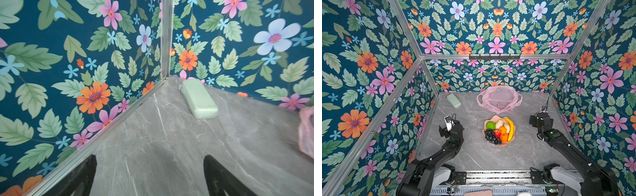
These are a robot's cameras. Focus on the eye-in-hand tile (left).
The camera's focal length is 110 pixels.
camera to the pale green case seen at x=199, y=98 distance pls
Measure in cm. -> Around 34.5 centimeters.
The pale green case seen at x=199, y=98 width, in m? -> Around 0.077 meters across.
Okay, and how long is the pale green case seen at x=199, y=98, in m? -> Somewhere around 0.159 meters.
